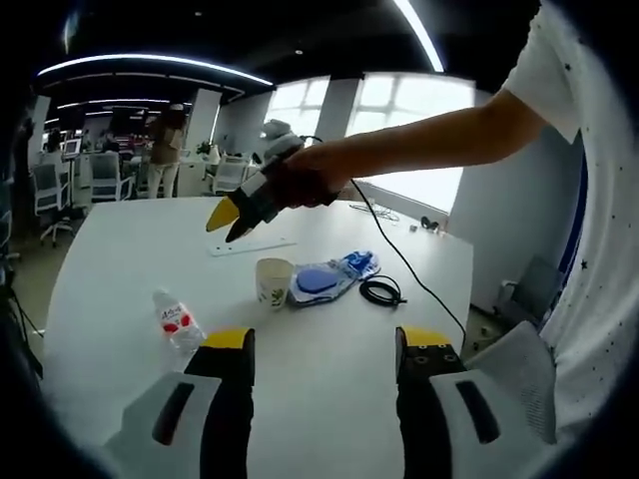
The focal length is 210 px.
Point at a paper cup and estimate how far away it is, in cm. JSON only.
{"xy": [272, 291], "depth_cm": 34.1}
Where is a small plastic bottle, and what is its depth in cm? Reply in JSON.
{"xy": [178, 323], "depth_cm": 20.1}
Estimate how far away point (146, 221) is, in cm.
52.4
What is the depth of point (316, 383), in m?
0.24
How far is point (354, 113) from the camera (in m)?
2.79
